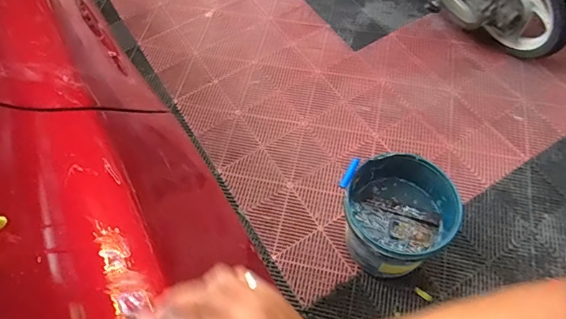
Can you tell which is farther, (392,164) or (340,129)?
(340,129)

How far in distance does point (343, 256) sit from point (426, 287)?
0.287m

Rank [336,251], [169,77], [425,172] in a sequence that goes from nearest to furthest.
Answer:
[425,172] → [336,251] → [169,77]

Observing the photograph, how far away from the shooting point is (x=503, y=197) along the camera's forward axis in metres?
1.545

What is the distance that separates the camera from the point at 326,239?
4.834 ft

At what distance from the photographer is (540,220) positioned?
1.496 m

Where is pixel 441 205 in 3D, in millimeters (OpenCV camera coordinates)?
(490, 143, 1294)

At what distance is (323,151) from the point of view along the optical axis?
1.664 m

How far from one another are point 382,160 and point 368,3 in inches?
48.02

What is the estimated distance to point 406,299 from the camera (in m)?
1.367

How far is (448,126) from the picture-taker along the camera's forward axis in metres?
1.705

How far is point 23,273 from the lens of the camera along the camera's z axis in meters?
0.332

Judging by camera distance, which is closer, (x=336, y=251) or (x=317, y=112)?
(x=336, y=251)

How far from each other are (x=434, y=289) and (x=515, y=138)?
72.2 centimetres

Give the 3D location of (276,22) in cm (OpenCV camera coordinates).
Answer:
(-3.3, -66.7, 203.8)

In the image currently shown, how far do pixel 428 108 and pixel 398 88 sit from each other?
15.7 cm

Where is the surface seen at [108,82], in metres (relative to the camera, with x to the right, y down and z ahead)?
(-0.386, -0.171, 0.927)

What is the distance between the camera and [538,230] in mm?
1474

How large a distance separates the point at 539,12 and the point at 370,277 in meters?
1.233

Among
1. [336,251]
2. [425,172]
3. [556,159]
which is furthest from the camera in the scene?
[556,159]

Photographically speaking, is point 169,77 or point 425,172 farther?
point 169,77

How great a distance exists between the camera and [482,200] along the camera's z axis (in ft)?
5.037

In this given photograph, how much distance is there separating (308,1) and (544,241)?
1.495m
